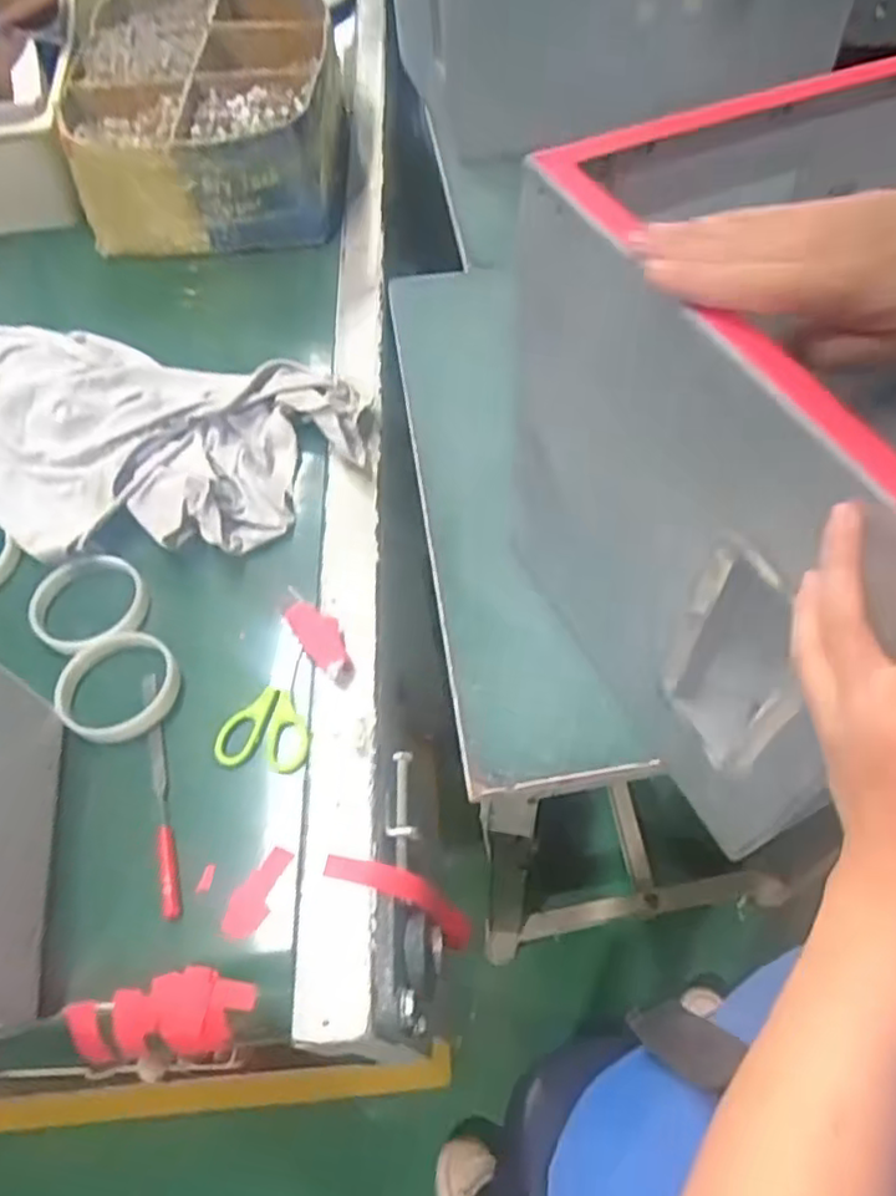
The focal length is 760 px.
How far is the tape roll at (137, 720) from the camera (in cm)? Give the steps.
Edges: (54, 688), (180, 688)
Physical size parallel to the image plane ≈ 9.2 cm
Size in the image = 180 - 54 = 126 px
Depth = focal length * physical size / size in the image = 760 * 9.2 / 126 = 55.5 cm
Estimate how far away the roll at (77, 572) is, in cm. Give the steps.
Edges: (29, 625), (144, 580)
Physical size parallel to the image plane ≈ 9.6 cm
Size in the image = sqrt((144 - 29)^2 + (625 - 580)^2) = 123 px
Depth = focal length * physical size / size in the image = 760 * 9.6 / 123 = 59.3 cm
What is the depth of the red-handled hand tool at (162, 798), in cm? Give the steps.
Edges: (148, 674), (173, 921)
Physical size parallel to the image plane ≈ 17.0 cm
Size in the image = sqrt((173 - 148)^2 + (921 - 674)^2) = 248 px
Depth = focal length * physical size / size in the image = 760 * 17.0 / 248 = 52.1 cm
